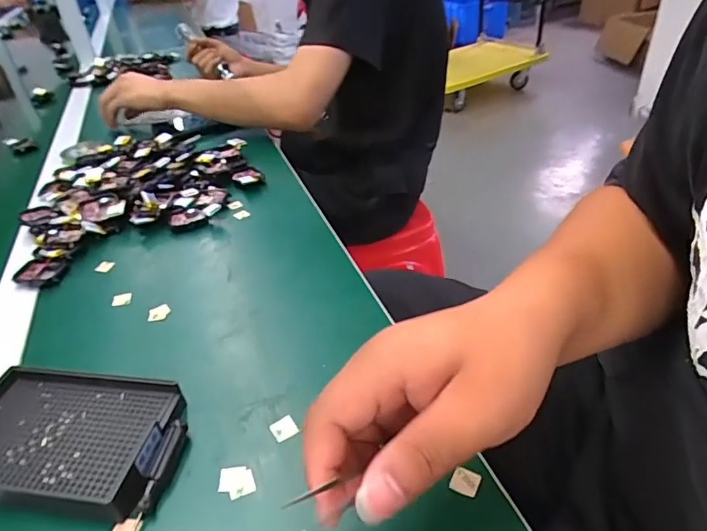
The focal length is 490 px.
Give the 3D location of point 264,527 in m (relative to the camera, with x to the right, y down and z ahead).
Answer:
(-0.051, 0.150, 0.281)

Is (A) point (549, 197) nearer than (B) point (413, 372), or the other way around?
(B) point (413, 372)

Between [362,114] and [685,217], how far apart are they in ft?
2.130

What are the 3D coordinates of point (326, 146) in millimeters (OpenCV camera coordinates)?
(-50, -219, 899)

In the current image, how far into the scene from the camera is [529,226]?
195.8 cm

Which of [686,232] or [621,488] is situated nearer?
[686,232]

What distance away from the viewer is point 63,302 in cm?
45.9

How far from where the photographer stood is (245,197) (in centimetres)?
61.0

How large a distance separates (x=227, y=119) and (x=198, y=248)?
0.369m

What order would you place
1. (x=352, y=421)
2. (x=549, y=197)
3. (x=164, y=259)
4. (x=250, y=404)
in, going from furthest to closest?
(x=549, y=197) > (x=164, y=259) > (x=250, y=404) > (x=352, y=421)

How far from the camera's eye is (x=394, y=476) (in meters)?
0.200

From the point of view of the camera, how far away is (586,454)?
0.421m

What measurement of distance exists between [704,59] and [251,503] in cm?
36.0

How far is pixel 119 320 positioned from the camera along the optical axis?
0.442 metres

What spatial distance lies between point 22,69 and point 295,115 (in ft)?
6.414

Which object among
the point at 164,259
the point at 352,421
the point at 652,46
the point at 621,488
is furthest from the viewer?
the point at 652,46

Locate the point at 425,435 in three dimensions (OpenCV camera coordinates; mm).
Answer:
(30, 70, 204)

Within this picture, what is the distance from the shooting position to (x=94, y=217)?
550 mm

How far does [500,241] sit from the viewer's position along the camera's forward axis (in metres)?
1.925

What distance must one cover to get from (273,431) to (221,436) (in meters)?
0.037

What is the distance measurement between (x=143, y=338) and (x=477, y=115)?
2.678m

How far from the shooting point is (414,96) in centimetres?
95.2

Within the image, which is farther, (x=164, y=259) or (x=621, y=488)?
(x=164, y=259)
